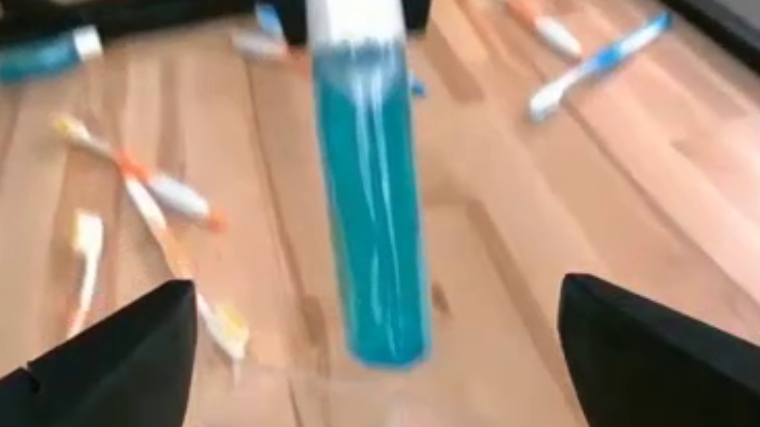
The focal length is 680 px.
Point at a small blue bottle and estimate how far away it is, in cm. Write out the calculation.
Location: (358, 25)
Edges: (324, 163), (411, 155)
Size in the image = sqrt((411 - 324)**2 + (163 - 155)**2) = 87 px
True size ~ 1.9 cm
Depth = focal length * true size / size in the image = 680 * 1.9 / 87 = 14.9 cm
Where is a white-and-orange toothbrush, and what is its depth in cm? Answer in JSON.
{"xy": [524, 7], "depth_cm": 57.6}
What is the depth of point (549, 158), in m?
0.430
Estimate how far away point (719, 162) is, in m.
0.409
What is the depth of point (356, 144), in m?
0.142
